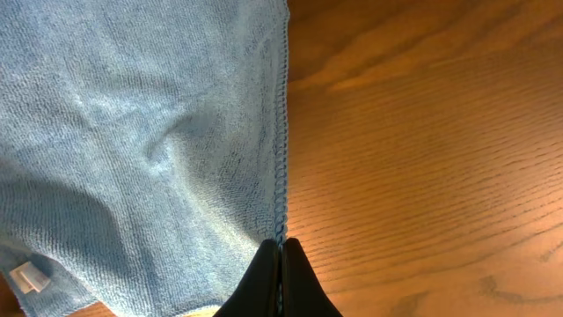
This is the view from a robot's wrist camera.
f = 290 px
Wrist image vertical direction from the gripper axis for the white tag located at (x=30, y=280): down
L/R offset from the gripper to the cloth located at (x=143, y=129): left: 3.8 in
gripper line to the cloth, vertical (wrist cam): up: 0.2 in
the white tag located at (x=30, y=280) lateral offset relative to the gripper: left: 7.5 in
